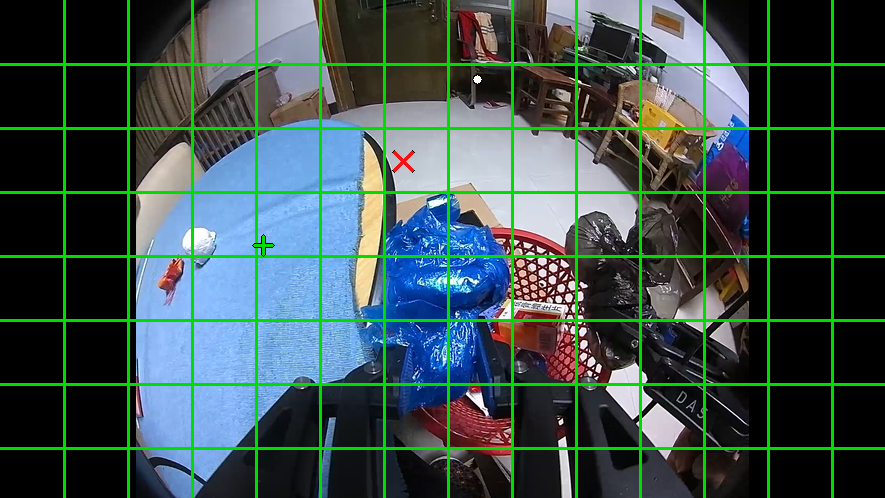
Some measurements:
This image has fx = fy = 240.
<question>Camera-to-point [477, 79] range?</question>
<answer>74.9 inches</answer>
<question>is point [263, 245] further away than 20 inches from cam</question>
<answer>No</answer>
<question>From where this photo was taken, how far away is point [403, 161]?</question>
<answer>53.3 inches</answer>
